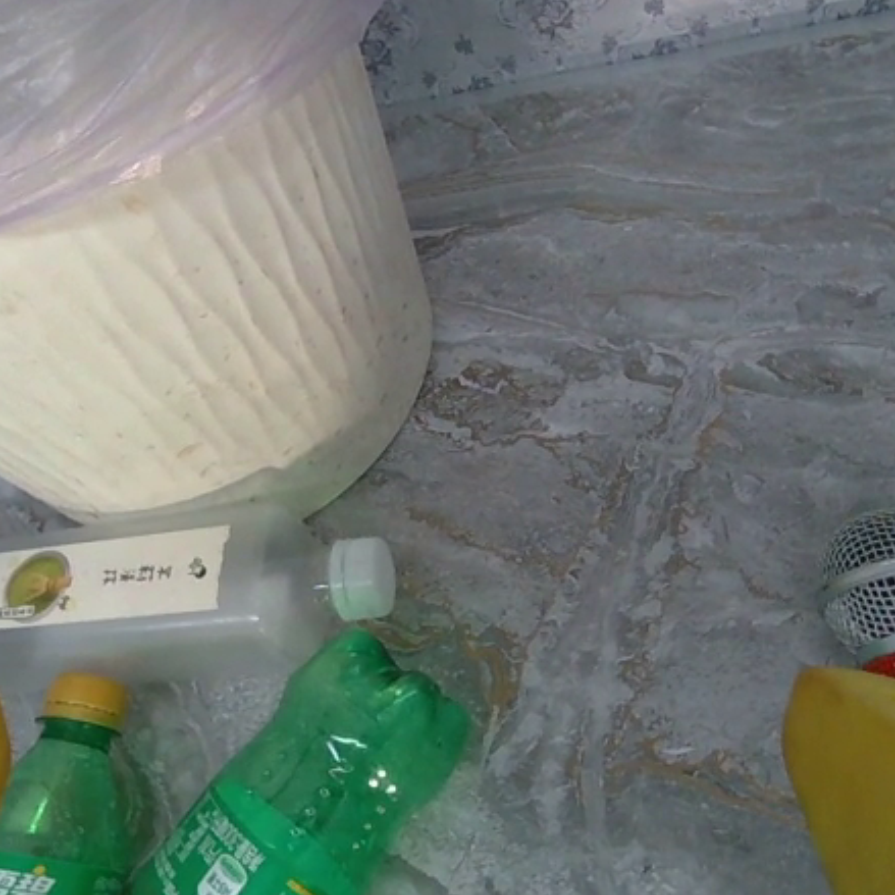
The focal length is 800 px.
(1) If the white label stays put, which way does the green bottle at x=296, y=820 go to reach it, right or left?
Solution: Left
(2) Which direction, right or left, gets the white cap at x=359, y=569 over to the white label?
Solution: Left
(3) In this photo, which way must the green bottle travel vertically to reach the white cap at x=359, y=569: up or down?
Solution: Up
(4) Image-space vertical direction needed to move the green bottle onto the white label: up or down?
Solution: Up
